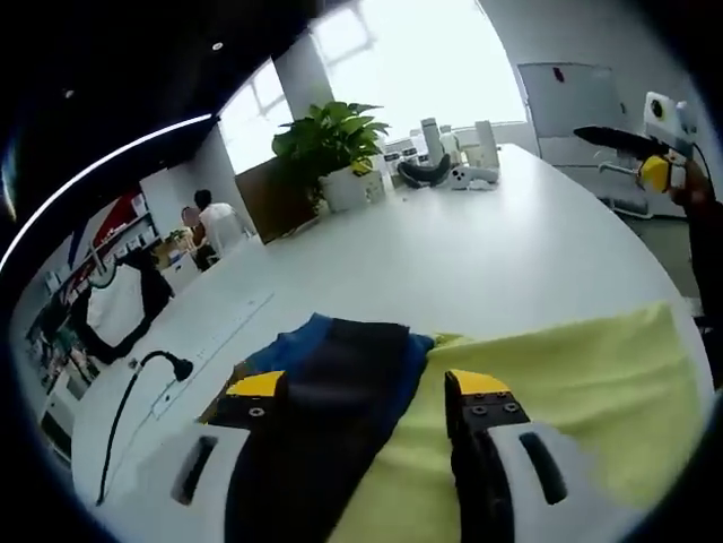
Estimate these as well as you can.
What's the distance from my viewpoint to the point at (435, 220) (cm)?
42.7 cm

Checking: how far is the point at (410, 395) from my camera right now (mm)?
148 mm

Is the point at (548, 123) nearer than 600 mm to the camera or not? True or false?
false

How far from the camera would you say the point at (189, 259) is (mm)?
2070 mm

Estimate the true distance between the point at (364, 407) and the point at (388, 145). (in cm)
241.8 cm

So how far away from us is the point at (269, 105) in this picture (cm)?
241.6 cm

